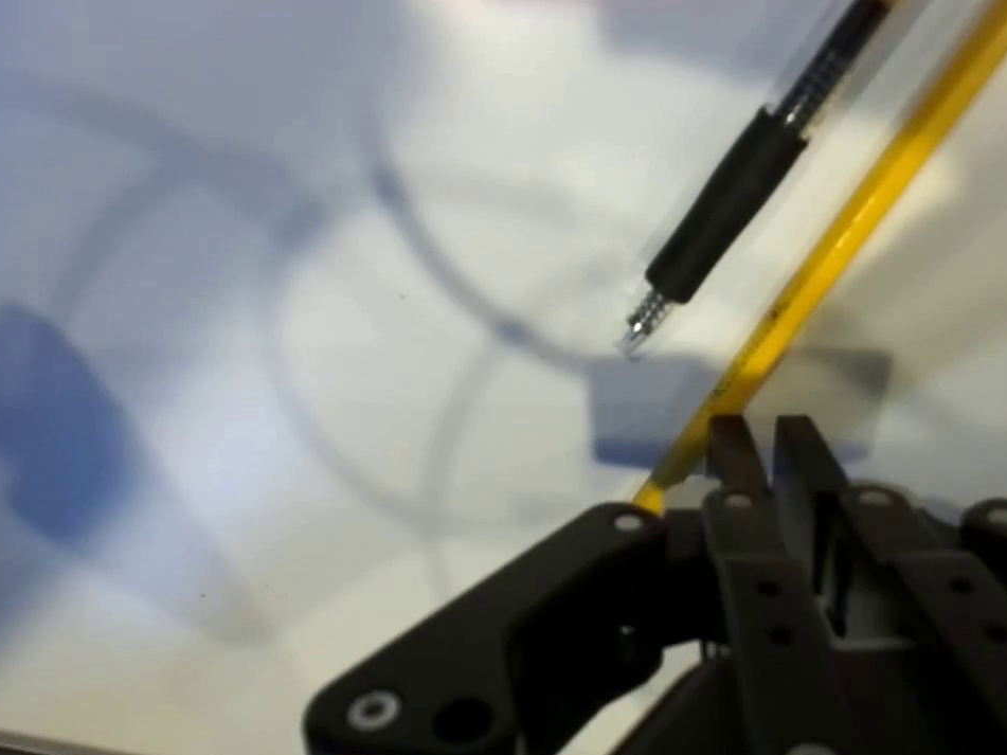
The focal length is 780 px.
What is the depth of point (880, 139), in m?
0.149
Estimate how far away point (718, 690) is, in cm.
8.7
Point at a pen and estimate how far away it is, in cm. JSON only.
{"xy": [753, 167], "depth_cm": 14.3}
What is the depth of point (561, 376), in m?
0.174
